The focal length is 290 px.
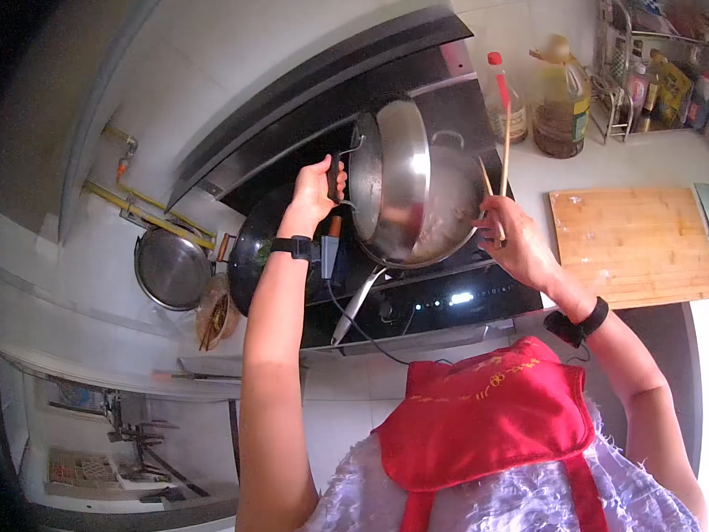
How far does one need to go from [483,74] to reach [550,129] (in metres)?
0.228

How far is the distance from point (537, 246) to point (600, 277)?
1.092 ft

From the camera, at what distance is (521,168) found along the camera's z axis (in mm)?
664

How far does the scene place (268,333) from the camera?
13.68 inches

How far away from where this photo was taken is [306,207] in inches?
17.38

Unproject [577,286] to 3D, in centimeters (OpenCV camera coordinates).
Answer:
(29.1, 2.5, 29.8)

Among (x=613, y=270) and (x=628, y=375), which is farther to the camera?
(x=613, y=270)

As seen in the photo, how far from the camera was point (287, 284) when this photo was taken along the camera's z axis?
390 millimetres

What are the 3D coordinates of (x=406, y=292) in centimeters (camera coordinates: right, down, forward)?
(13.0, 6.6, 71.8)

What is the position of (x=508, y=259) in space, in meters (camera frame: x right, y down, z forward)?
(0.201, -0.011, 0.343)

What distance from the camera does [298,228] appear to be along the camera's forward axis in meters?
0.427

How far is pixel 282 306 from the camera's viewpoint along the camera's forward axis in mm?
373

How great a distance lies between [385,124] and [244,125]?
445 mm

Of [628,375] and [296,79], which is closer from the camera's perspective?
[628,375]

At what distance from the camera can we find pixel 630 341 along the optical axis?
9.39 inches

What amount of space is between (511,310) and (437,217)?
0.287 metres

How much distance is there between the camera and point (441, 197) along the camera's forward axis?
2.098 feet

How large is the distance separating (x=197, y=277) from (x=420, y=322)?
0.966m

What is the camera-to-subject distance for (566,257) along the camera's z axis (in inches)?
20.43

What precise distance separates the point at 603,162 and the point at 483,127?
35.6 cm
